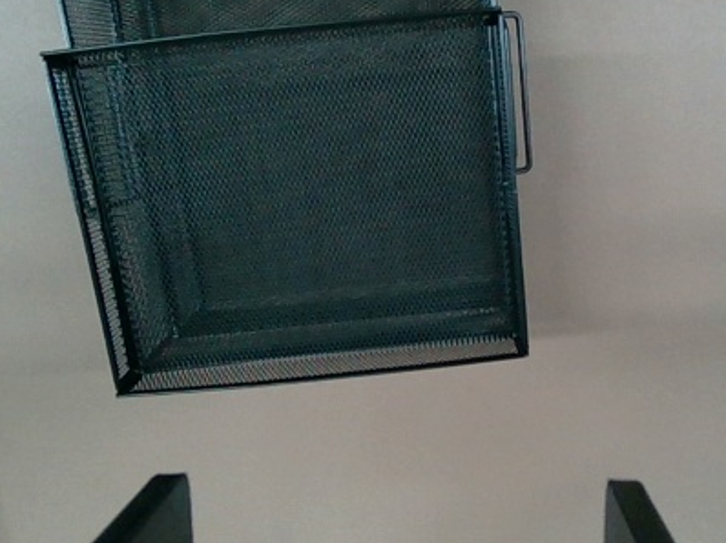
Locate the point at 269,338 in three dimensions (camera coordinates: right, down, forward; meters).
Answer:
(-0.061, 0.044, 0.481)

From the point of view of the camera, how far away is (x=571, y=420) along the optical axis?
580 mm

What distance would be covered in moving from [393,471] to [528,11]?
1.271 ft

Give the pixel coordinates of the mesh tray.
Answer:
(303, 101)

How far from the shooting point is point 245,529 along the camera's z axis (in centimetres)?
63.5

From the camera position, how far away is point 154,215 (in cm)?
50.7

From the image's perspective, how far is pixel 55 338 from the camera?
602 millimetres

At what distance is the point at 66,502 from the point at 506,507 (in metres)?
0.38

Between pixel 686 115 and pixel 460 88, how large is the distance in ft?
0.57

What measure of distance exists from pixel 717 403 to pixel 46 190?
22.24 inches

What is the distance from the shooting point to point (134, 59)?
405mm

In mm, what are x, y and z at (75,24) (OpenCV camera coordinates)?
(-163, -142, 420)

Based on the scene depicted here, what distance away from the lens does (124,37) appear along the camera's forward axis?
480mm

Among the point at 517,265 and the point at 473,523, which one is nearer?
the point at 517,265

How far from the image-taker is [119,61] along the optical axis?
403mm

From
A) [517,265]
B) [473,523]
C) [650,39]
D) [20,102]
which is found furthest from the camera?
[473,523]

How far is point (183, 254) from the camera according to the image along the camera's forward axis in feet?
1.81

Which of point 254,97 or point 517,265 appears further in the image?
point 254,97
